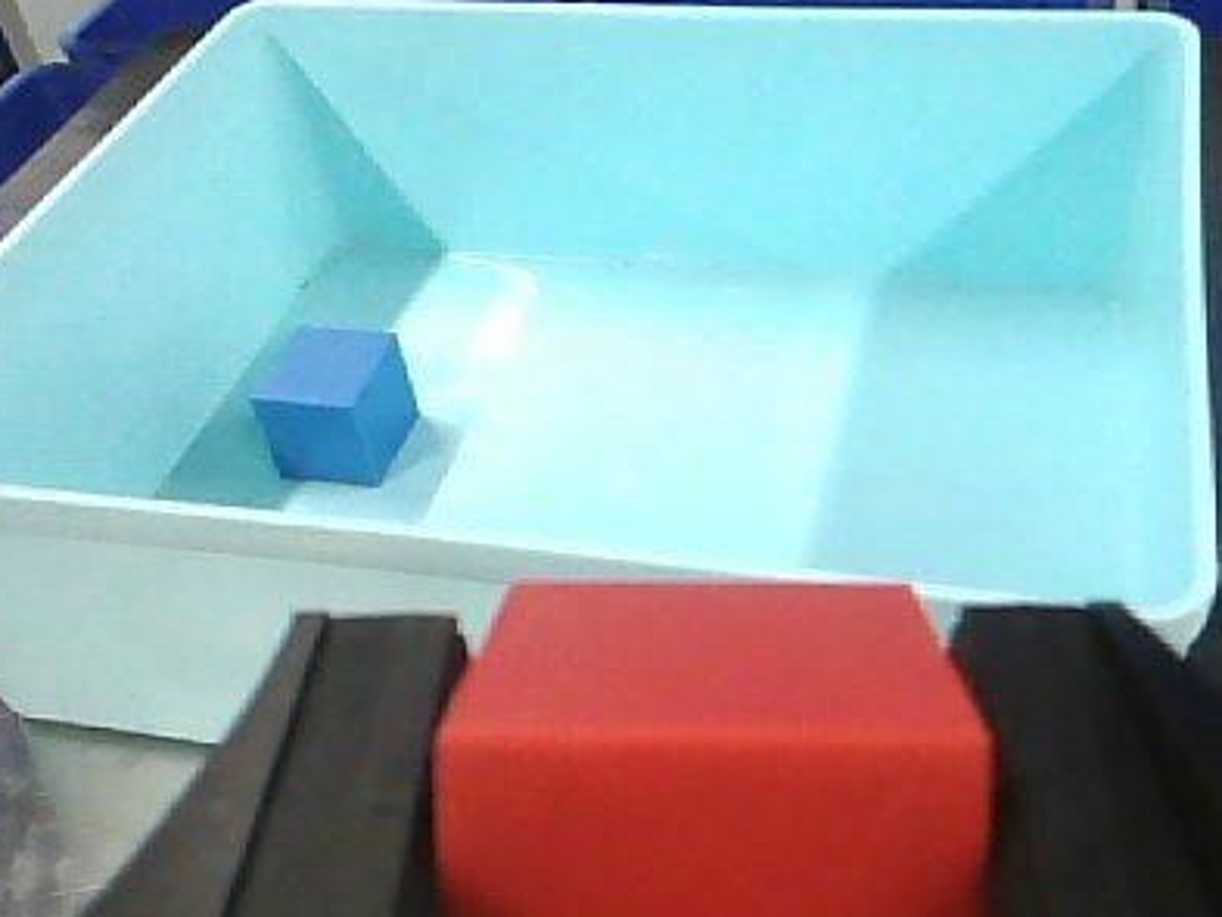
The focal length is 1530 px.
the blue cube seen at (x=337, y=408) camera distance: 46.1cm
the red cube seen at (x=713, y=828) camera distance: 9.3cm
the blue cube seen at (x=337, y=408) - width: 5.3cm
